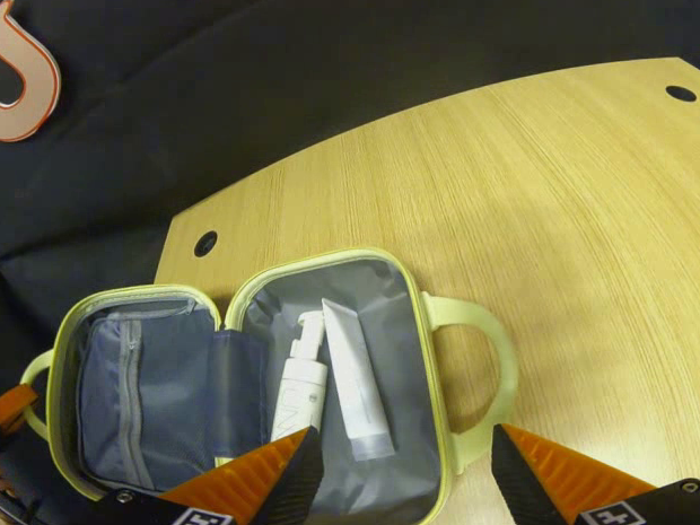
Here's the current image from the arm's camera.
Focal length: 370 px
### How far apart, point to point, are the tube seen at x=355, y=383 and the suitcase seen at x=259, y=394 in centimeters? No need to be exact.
11

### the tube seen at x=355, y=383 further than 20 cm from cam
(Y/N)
Y

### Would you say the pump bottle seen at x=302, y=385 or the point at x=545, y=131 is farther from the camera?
point at x=545, y=131

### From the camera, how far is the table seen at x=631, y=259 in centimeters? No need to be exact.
29

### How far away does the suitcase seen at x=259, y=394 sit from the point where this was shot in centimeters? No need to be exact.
34

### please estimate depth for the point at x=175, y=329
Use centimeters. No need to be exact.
43

